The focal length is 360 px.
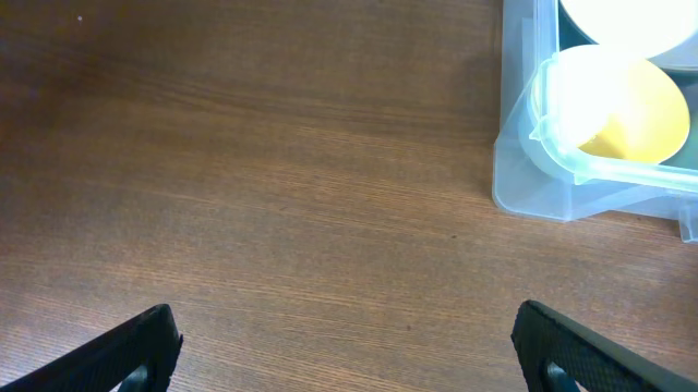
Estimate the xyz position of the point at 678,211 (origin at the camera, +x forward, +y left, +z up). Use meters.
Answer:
(0.324, -0.304, -0.014)

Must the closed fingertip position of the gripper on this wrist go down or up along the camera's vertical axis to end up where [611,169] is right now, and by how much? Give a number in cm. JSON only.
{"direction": "up", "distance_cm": 5.1}

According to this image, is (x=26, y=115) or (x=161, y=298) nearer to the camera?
(x=161, y=298)

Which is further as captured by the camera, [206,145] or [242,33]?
[242,33]

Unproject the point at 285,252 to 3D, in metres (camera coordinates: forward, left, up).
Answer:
(0.321, 0.059, -0.050)

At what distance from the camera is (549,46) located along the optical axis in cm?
23.8

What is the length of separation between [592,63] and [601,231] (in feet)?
0.500

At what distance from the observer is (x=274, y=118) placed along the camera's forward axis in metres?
0.370

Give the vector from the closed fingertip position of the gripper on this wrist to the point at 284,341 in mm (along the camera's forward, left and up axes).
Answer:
(200, 54, -87)

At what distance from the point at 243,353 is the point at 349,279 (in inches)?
4.20

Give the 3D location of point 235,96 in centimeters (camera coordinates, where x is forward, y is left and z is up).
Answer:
(38.0, 12.4, 10.9)

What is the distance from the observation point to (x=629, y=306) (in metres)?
0.300

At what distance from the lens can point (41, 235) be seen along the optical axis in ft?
1.082

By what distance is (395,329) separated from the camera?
0.974 ft

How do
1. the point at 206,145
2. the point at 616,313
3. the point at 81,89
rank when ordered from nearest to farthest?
the point at 616,313 → the point at 206,145 → the point at 81,89

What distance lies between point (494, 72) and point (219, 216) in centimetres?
32.5

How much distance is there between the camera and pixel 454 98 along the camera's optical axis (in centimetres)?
37.5

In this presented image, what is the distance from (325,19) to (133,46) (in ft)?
0.739

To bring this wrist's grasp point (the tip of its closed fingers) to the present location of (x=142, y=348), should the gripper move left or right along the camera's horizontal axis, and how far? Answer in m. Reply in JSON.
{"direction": "left", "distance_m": 0.046}

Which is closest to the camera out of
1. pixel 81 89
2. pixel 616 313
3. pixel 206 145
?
pixel 616 313

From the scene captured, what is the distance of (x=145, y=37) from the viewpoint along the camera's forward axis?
1.349 ft

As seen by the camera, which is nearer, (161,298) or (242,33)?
(161,298)

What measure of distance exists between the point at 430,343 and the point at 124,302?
266 millimetres

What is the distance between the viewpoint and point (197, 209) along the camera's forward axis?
337mm

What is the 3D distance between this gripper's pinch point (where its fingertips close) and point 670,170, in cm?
22.6

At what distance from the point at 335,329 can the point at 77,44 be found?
43.6cm

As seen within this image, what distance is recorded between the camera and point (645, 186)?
0.215m
